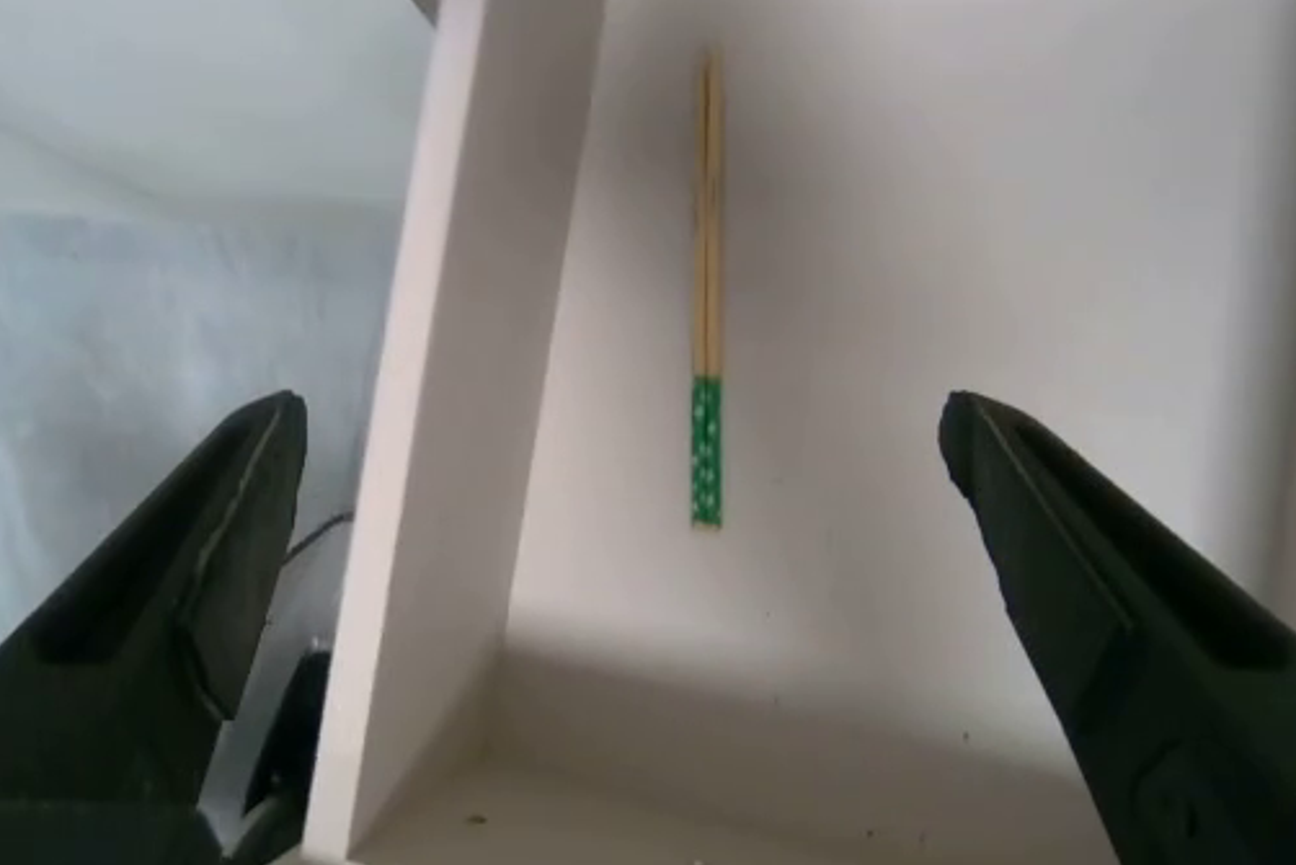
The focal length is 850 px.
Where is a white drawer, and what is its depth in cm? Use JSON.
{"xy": [649, 698], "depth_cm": 39.8}
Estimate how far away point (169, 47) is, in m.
0.389
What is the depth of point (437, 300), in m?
0.318
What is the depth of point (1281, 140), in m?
0.353
